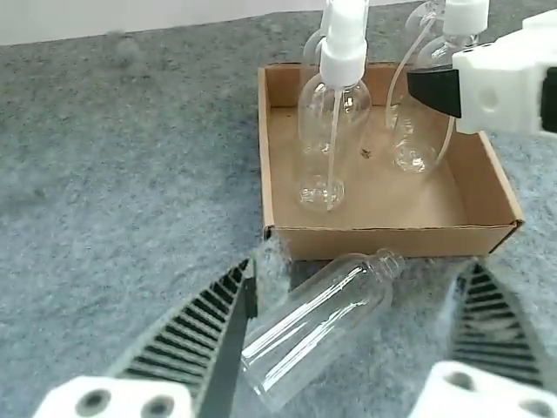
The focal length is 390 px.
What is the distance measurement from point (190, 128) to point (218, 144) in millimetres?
30

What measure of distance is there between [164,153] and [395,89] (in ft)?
0.630

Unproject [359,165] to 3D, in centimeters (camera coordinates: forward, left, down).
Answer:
(30.4, -6.3, -3.4)

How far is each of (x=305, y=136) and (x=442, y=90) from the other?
80mm

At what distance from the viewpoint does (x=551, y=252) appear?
0.267m

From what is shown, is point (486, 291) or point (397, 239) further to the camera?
point (397, 239)

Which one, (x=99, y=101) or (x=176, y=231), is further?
(x=99, y=101)

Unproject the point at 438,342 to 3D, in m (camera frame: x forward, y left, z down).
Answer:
(0.230, -0.093, 0.078)

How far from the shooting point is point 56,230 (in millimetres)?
266

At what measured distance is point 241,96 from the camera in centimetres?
35.0

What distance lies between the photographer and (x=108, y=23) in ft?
1.276

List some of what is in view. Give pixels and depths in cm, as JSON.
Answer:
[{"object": "uncapped bottle", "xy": [318, 326], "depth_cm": 23.4}, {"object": "cardboard box", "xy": [383, 240], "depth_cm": 24.1}]

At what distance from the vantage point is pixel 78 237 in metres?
0.264

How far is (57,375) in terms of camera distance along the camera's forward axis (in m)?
0.214

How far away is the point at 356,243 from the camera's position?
24.4cm

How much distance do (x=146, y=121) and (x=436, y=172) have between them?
237 mm

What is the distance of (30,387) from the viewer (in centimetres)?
21.0

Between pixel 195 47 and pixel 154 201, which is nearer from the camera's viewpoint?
pixel 154 201
